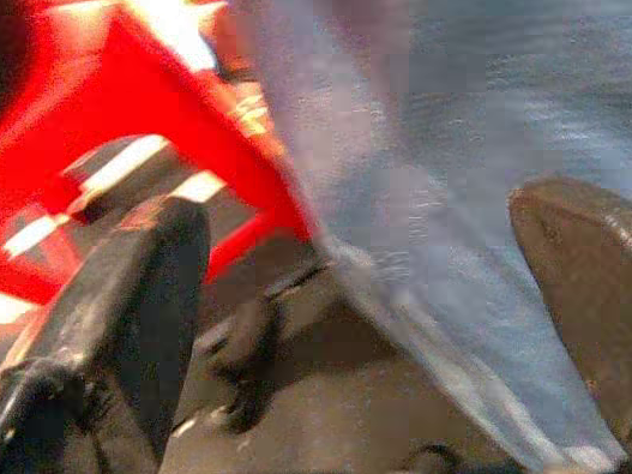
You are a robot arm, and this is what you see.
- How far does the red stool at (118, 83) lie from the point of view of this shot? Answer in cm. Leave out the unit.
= 36.2
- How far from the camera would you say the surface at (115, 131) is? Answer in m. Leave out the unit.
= 0.387
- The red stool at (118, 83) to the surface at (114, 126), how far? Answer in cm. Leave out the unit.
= 3.6
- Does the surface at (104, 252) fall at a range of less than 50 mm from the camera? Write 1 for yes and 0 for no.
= 0
